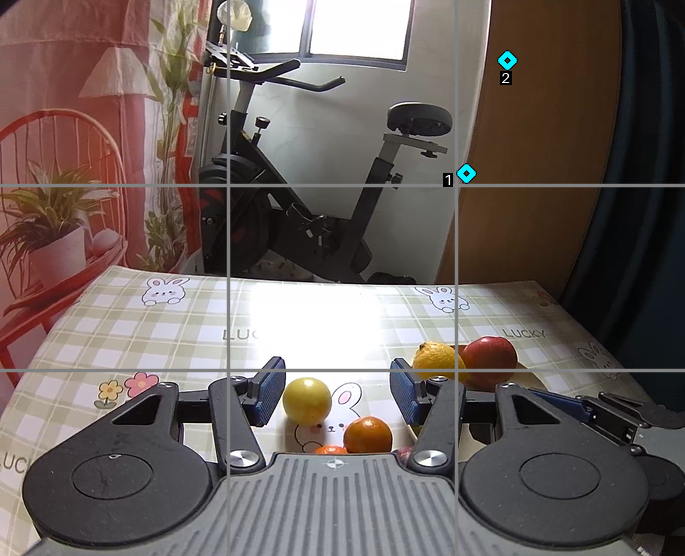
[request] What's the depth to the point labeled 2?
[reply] 17.5 inches.
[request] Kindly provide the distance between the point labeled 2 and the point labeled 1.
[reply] 10.7 inches.
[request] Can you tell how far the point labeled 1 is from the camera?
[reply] 23.3 inches.
